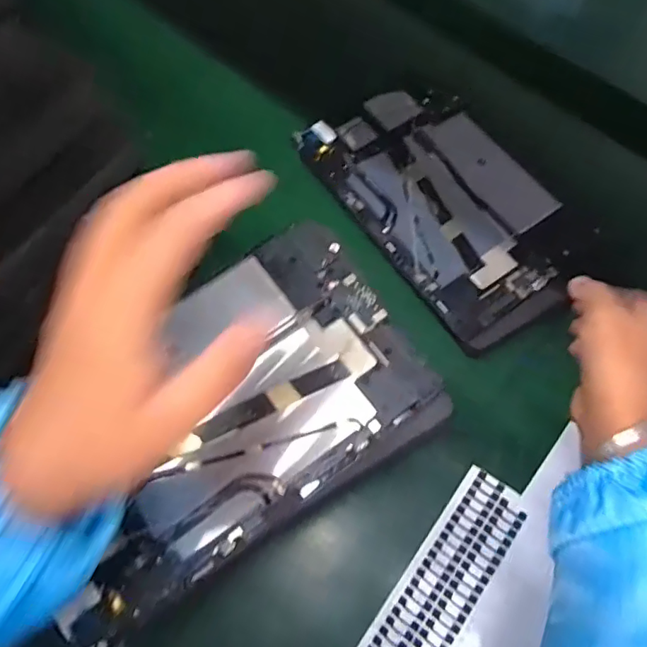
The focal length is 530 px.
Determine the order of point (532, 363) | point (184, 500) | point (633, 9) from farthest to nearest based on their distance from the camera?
point (633, 9)
point (532, 363)
point (184, 500)

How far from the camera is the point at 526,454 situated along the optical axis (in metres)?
0.367

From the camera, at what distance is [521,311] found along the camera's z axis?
39.8 centimetres

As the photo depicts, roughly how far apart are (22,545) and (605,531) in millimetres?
243

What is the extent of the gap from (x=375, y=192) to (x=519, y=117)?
26.1cm

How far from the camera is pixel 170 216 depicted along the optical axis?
0.185m

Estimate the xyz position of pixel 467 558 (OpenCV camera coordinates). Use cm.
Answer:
(9.5, 15.5, 34.5)

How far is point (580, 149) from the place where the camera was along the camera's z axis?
591 millimetres

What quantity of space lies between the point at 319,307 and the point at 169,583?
0.174m

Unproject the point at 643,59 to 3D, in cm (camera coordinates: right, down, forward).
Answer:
(68.6, -56.6, 110.3)

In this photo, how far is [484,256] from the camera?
0.418 m

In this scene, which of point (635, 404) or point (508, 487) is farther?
point (508, 487)

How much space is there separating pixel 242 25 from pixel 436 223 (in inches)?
18.08

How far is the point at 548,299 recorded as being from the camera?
1.313 feet

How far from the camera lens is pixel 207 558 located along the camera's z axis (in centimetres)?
28.2

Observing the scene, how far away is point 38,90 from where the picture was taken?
25.1 cm

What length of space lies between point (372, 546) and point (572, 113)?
0.501 meters

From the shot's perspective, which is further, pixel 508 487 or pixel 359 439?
pixel 508 487

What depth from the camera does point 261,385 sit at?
31.6cm

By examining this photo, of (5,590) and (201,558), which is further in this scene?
(201,558)

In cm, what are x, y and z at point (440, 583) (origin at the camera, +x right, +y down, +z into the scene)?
(7.7, 17.0, 34.1)

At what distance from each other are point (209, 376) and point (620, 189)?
2.003ft

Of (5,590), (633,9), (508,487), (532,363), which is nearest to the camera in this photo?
(5,590)
